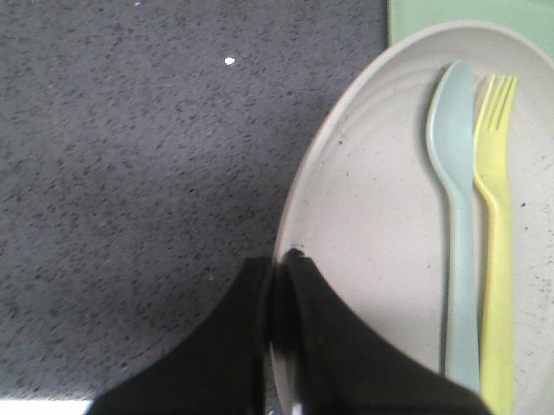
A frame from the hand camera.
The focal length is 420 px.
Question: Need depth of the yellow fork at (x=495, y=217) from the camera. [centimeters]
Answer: 20.3 centimeters

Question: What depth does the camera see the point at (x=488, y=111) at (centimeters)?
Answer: 20.7 centimeters

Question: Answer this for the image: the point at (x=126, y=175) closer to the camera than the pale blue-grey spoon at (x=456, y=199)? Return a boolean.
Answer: false

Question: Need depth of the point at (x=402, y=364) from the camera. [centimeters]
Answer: 6.8 centimeters

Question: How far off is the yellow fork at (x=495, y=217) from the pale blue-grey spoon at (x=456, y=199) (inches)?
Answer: 1.1 inches

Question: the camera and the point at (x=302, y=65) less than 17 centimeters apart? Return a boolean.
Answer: false

